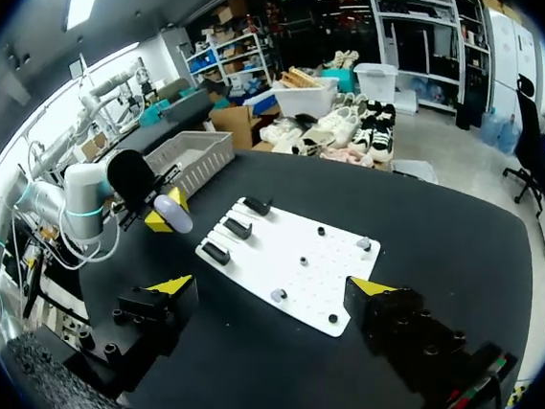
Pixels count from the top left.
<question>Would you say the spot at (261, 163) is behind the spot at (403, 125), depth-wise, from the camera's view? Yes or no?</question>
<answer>no</answer>
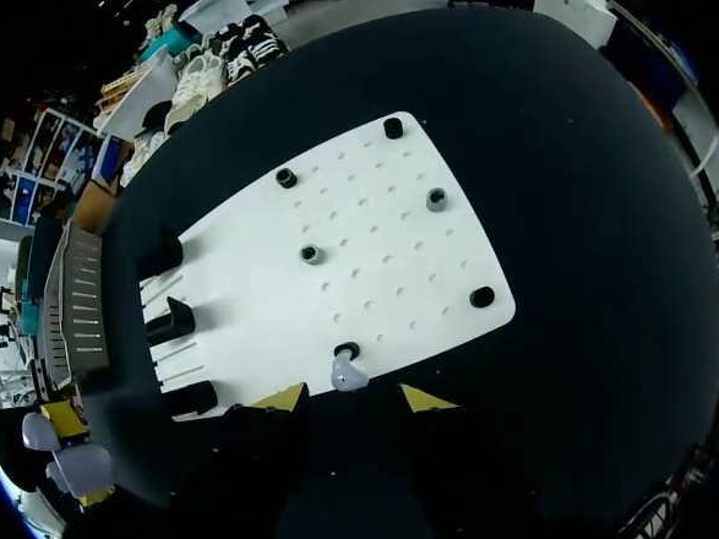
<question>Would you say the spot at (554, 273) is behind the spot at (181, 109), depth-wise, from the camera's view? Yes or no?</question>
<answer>no</answer>
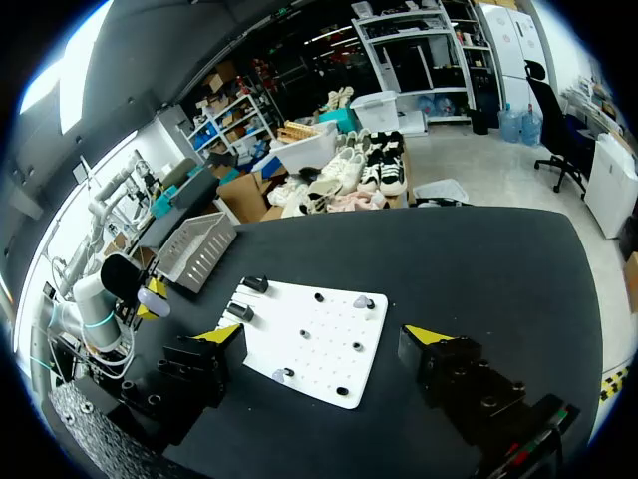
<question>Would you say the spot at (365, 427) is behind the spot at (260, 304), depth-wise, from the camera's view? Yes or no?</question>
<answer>no</answer>
